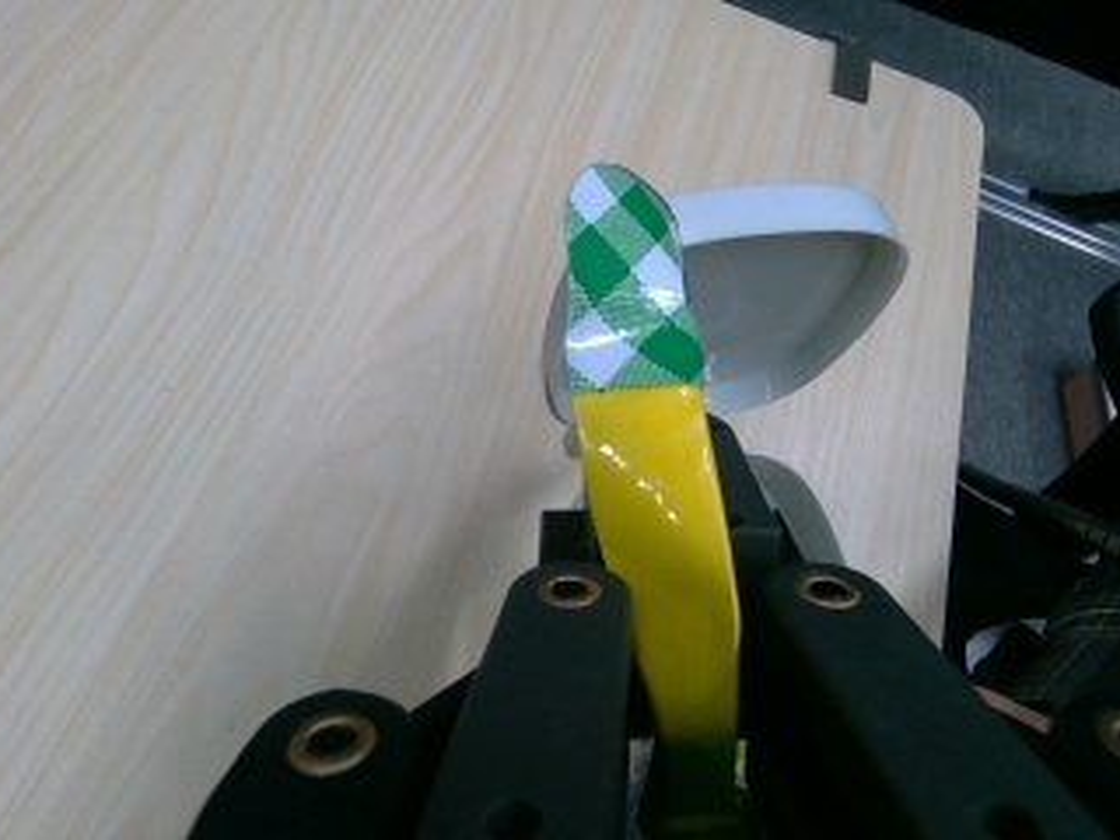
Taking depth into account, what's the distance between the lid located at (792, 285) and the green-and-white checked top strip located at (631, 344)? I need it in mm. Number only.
98
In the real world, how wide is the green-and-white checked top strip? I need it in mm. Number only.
13
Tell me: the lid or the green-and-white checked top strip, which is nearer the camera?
green-and-white checked top strip
